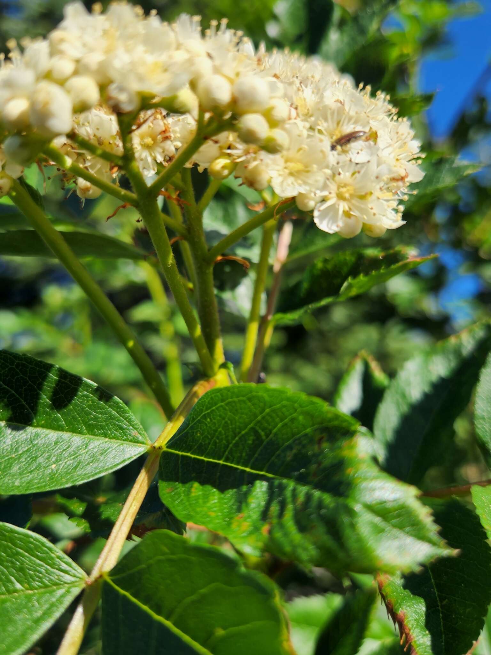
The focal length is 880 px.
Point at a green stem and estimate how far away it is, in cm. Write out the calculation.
Pixel: (164, 249)
Edge pixels: (121, 116), (211, 375)
Apparent size = sqrt((211 - 121)^2 + (375 - 116)^2) = 274 px
True size ≈ 4.1 cm
Distance from the camera = focal length * true size / apparent size = 880 * 4.1 / 274 = 13.2 cm
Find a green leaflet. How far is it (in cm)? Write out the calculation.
Pixel: (293, 482)
Edge pixels: (177, 433), (444, 549)
Apparent size = sqrt((444 - 177)^2 + (549 - 433)^2) = 291 px
True size ≈ 3.8 cm
Distance from the camera = focal length * true size / apparent size = 880 * 3.8 / 291 = 11.5 cm
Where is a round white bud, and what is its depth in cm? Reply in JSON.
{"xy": [51, 109], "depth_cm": 11.0}
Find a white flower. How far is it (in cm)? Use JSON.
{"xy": [152, 144], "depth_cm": 13.7}
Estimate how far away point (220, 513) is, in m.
0.115
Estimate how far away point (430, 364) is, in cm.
17.6
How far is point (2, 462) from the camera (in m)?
0.126
